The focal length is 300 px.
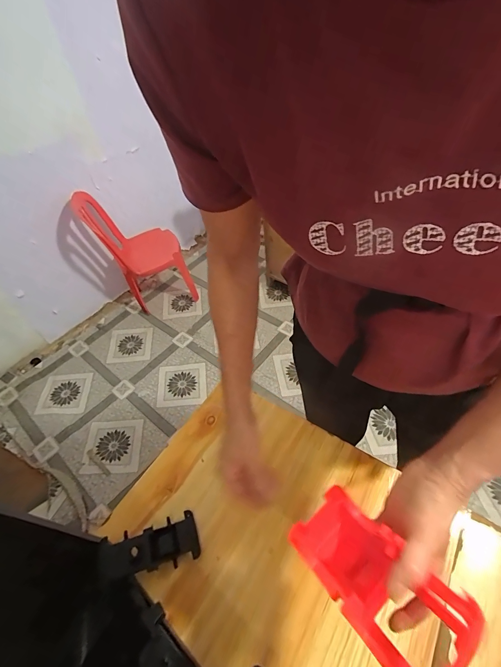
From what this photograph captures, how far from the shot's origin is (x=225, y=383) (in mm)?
417

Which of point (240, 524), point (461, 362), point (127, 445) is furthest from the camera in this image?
point (127, 445)

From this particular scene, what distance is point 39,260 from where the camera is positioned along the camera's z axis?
4.695 ft

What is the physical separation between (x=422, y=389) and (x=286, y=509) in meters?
0.327

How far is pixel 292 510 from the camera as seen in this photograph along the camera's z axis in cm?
53.2

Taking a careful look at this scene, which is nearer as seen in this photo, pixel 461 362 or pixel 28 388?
pixel 461 362

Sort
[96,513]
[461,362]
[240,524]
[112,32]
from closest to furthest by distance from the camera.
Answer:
[461,362], [240,524], [96,513], [112,32]

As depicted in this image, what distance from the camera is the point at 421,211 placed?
0.600ft

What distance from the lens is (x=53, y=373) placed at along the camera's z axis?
56.67 inches

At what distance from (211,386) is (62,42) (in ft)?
4.945

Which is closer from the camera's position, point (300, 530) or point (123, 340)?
point (300, 530)

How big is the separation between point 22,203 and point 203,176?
1465 mm

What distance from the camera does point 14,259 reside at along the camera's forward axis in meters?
1.342

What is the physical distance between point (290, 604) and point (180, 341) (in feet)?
3.980

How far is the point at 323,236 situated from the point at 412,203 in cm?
5.9

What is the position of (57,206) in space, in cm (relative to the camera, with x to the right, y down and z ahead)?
(-91.5, -60.2, 144.1)

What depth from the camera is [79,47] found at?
49.54 inches

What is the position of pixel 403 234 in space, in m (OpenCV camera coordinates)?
(0.101, -0.065, 0.199)

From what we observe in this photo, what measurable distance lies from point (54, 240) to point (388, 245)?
1.692m

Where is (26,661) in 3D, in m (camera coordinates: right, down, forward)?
(-0.263, 0.385, 0.356)

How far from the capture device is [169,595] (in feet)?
1.553

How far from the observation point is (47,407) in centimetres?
132.4

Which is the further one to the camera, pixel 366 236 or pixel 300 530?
pixel 300 530
